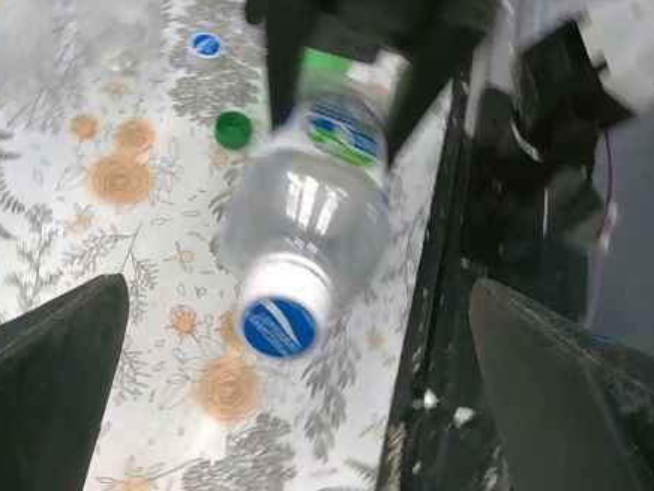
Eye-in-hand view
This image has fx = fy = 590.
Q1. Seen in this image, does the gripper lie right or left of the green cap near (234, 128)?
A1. right

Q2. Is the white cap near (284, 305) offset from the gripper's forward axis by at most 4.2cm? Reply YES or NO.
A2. YES

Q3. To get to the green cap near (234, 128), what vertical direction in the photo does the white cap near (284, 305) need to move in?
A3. up

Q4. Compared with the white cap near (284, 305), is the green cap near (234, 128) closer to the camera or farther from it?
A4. farther

